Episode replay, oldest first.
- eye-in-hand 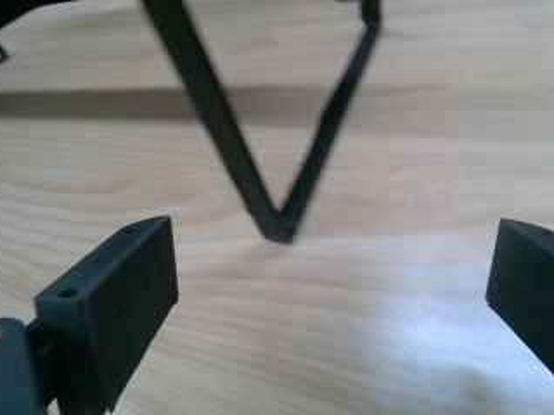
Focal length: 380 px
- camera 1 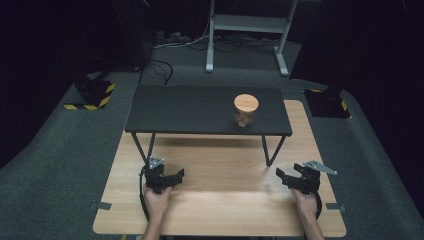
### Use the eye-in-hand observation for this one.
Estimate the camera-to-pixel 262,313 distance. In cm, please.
16.4 cm.

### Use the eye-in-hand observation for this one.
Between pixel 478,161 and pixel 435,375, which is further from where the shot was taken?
Pixel 478,161.

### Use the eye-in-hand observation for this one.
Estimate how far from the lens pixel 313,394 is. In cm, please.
13.7 cm.

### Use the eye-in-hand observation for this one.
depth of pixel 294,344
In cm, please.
15.1 cm.

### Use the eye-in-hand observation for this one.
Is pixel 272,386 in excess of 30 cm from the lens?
No.

